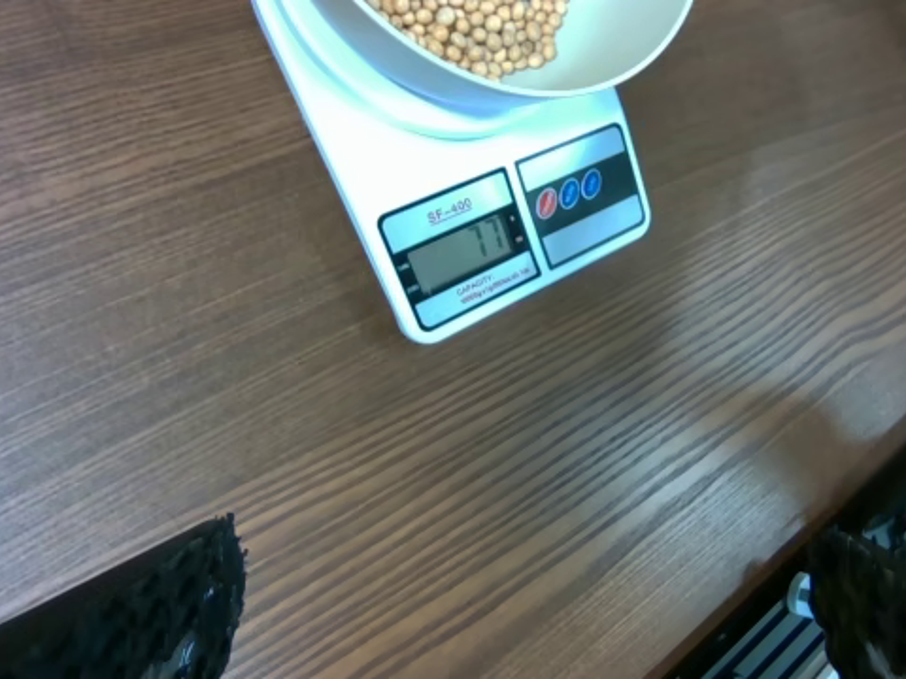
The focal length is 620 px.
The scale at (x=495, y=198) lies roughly 21.5 cm from the fingertips.
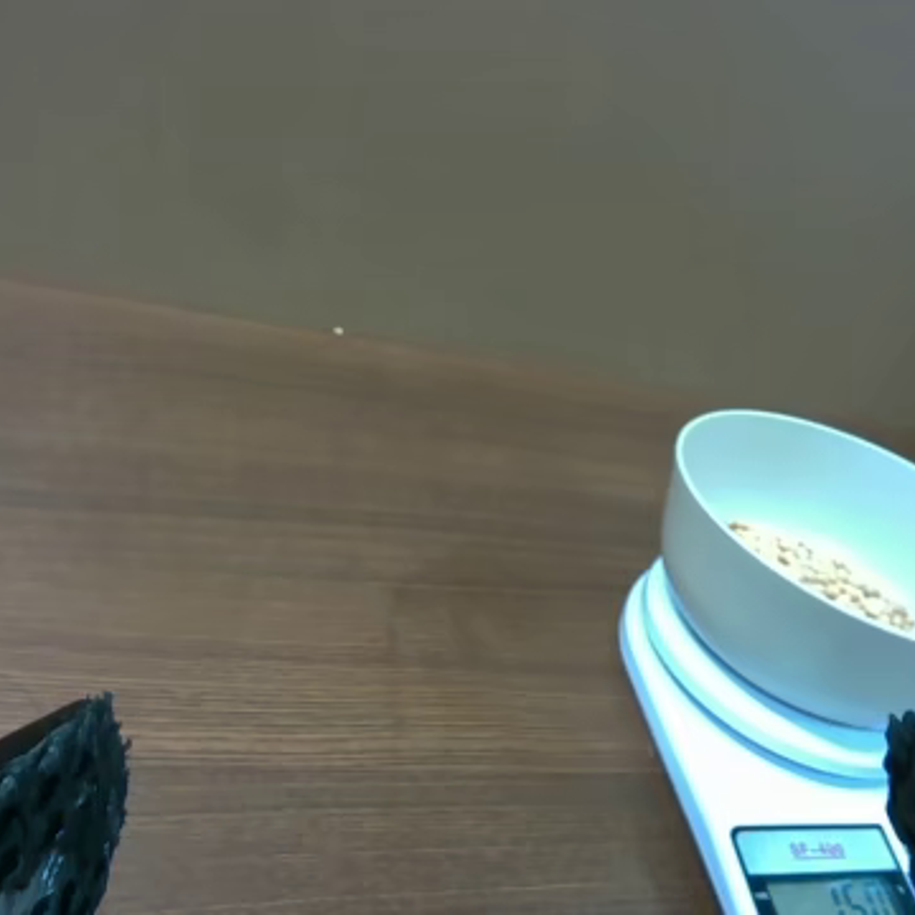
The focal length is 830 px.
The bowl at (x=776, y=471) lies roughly 34.9 cm from the fingertips.
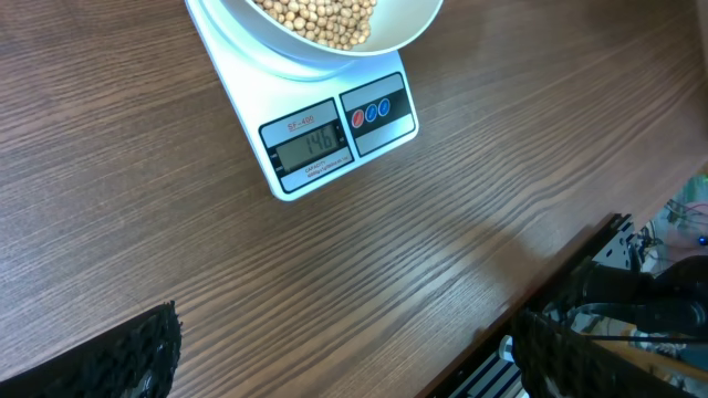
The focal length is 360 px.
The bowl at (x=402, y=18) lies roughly 22.4 cm from the fingertips.
